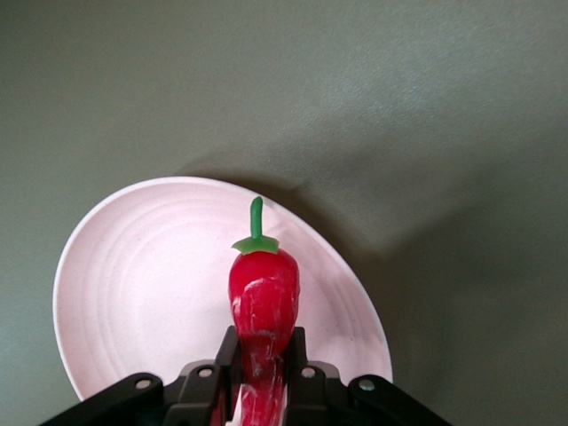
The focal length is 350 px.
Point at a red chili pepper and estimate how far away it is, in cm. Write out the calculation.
Position in the image: (263, 277)
Endpoints: (232, 311), (297, 311)
Size in pixels = 297 − 232 = 65 px
Physical size ≈ 2.6 cm
Depth = focal length × physical size ÷ size in pixels = 350 × 2.6 ÷ 65 = 14.0 cm
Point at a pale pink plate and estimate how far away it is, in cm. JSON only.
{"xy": [140, 299], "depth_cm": 20.6}
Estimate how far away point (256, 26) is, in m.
0.162
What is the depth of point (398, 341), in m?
0.177
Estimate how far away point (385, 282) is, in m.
0.172
